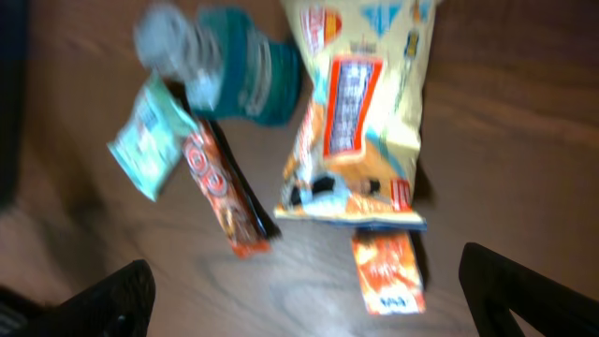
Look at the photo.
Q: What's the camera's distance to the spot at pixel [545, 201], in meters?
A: Its depth is about 0.255 m.
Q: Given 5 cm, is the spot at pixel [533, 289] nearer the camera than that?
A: No.
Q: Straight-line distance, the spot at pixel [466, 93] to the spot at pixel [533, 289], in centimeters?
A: Roughly 23.9 cm.
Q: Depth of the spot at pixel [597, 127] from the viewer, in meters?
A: 0.241 m, roughly.
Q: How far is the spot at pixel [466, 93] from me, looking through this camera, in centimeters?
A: That's 26.4 cm.
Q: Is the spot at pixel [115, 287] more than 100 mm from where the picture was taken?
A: No.
